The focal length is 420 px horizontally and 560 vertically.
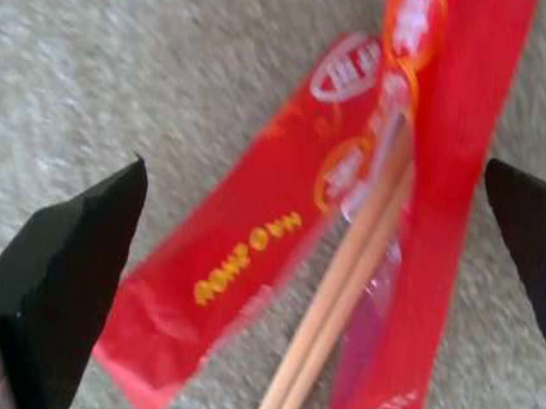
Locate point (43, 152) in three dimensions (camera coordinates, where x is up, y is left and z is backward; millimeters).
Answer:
(16, 92, -169)

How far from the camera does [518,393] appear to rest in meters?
0.138

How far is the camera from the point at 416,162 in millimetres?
121

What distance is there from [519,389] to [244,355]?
9.7 cm

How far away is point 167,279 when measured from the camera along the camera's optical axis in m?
0.132

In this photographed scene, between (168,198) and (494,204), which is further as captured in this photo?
(168,198)

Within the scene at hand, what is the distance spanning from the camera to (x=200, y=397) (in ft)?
0.572

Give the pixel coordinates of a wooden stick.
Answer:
(343, 301)

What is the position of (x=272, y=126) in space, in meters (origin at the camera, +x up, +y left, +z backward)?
(0.019, 0.000, -0.137)

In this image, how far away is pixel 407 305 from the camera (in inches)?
5.00

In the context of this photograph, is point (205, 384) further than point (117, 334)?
Yes

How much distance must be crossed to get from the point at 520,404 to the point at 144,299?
0.412 feet

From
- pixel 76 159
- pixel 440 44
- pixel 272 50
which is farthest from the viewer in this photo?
pixel 76 159

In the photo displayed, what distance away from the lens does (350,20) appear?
0.126m

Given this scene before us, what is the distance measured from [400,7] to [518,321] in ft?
0.278

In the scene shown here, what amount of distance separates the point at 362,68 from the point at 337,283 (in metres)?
0.054

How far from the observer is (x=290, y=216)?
0.436ft

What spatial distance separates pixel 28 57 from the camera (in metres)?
0.162
